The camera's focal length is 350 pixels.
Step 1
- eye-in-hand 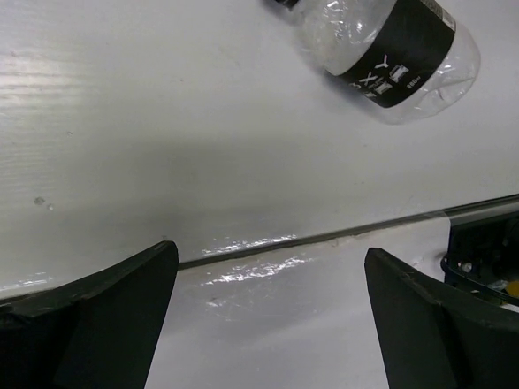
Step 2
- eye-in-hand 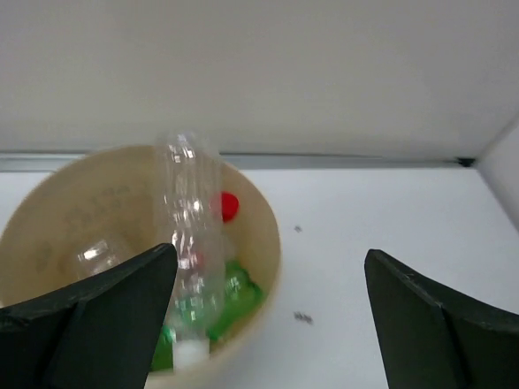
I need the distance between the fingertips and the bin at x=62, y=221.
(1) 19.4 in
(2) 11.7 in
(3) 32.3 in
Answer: 2
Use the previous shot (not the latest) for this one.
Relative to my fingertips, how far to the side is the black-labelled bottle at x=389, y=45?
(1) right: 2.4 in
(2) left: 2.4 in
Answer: 1
